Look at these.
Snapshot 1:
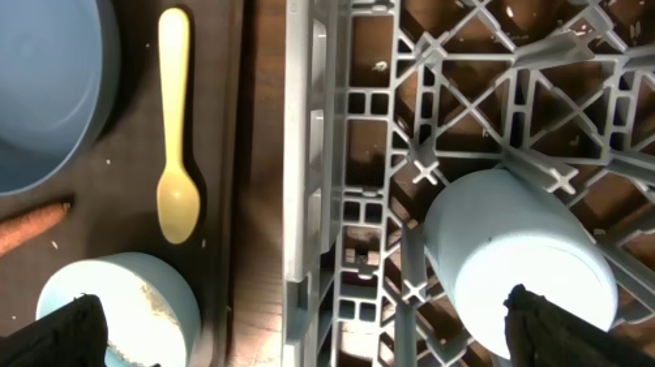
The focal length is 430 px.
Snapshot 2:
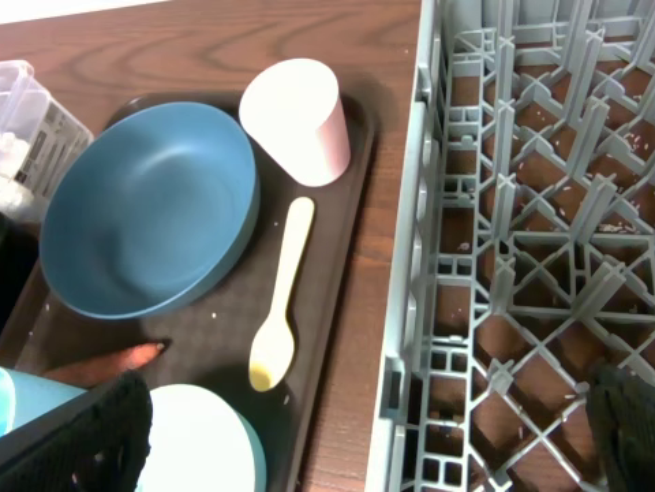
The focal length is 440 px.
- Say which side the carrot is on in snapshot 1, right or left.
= left
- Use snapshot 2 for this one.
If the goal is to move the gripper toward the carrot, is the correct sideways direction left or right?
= left
